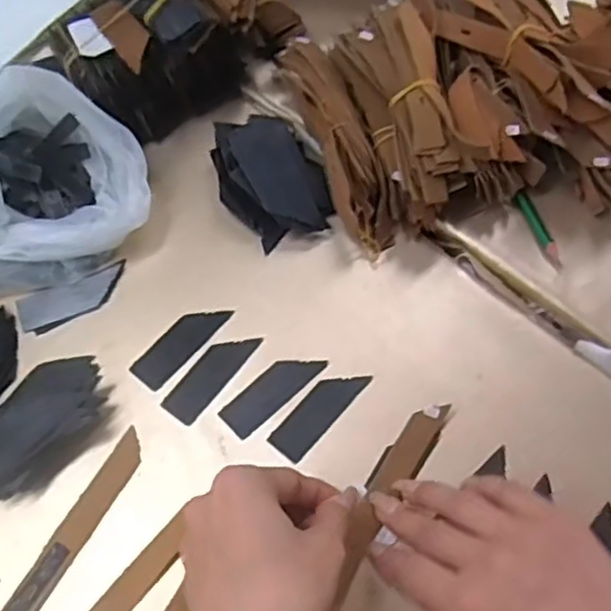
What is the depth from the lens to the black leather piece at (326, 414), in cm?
41.0
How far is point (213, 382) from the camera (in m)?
0.411
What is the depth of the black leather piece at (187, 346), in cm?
42.4
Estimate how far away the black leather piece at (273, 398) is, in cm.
40.7
